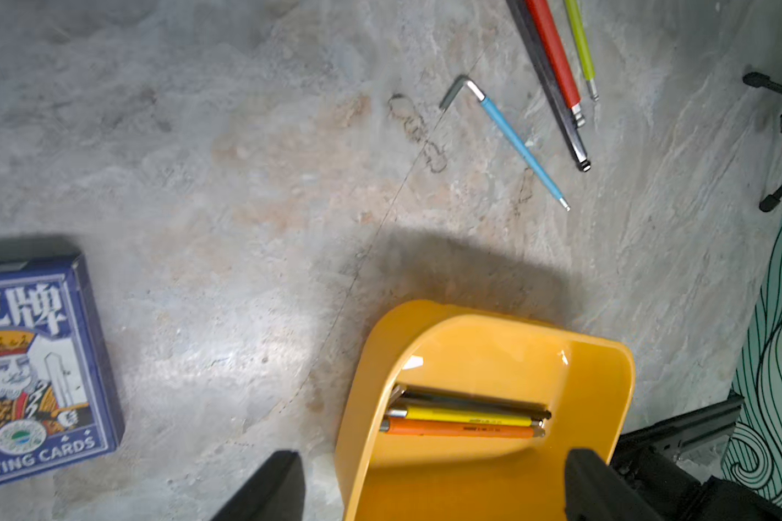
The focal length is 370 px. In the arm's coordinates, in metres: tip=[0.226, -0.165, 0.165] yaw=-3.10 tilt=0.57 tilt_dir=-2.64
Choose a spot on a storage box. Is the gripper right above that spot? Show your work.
Storage box: at (16, 411)
Going straight down, the gripper lands at: (304, 291)
Error right in the picture ≈ -0.126 m
Error up in the picture ≈ -0.025 m
Picture right, in the arm's axes = (cos(yaw), sin(yaw)) = (cos(-3.10), sin(-3.10)) = (-0.999, -0.042)
Picture up, in the arm's axes = (-sin(yaw), cos(yaw)) = (0.042, -0.999)
Move = error right · picture right + error up · picture up = -0.126 · (-0.999, -0.042) + (-0.025) · (0.042, -0.999) = (0.125, 0.030) m
Goal = tip + move = (0.226, -0.165) + (0.125, 0.030) = (0.351, -0.135) m
Distance to move = √(0.125² + 0.030²) = 0.129 m
Lined up (within 0.02 m)? 0.129 ≥ 0.02, so no
